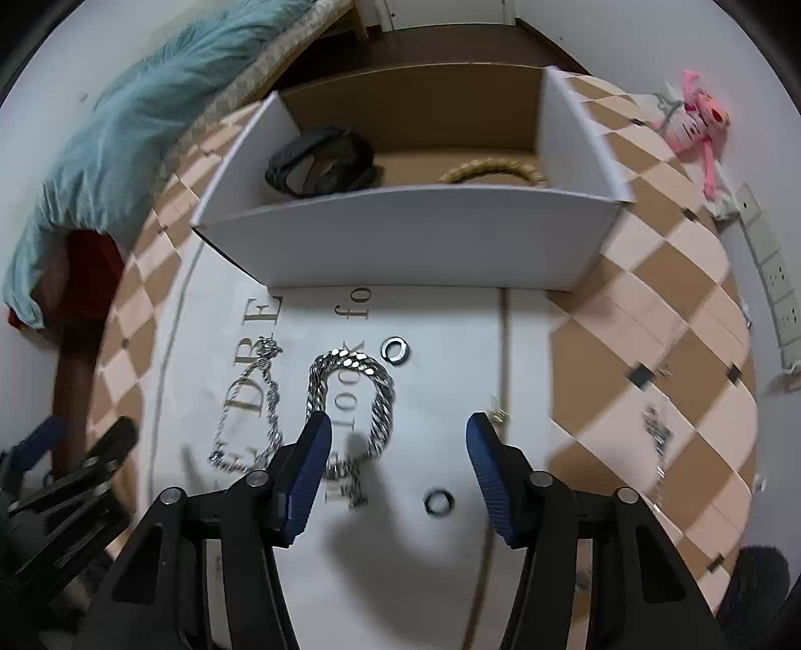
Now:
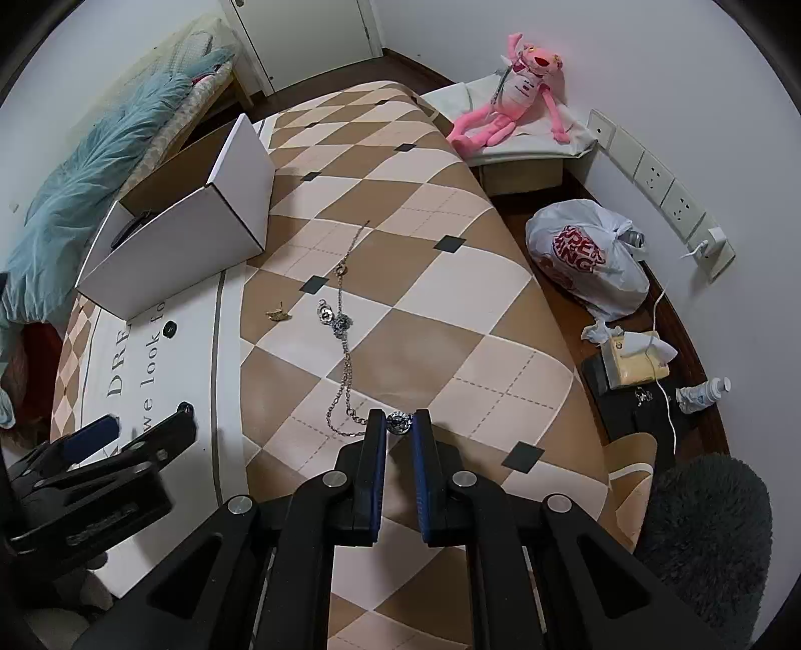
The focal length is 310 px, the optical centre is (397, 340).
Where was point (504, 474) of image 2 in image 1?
[702, 573]
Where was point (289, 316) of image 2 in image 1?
[616, 411]
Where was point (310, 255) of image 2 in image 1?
[634, 330]
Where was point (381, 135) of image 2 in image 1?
[659, 177]
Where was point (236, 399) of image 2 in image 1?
hidden
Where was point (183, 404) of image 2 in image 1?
[434, 490]
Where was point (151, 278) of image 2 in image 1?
[377, 257]
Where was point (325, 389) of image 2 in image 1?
hidden
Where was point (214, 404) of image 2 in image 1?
hidden
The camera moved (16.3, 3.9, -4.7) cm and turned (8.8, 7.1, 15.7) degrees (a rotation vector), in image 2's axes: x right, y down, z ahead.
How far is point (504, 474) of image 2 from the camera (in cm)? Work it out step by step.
In image 1: (702, 573)
Lens distortion: too large to triangulate
Depth ≈ 11.9 cm
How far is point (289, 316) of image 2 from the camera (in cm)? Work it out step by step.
In image 1: (616, 411)
Lens distortion: too large to triangulate
Depth ≈ 17.4 cm
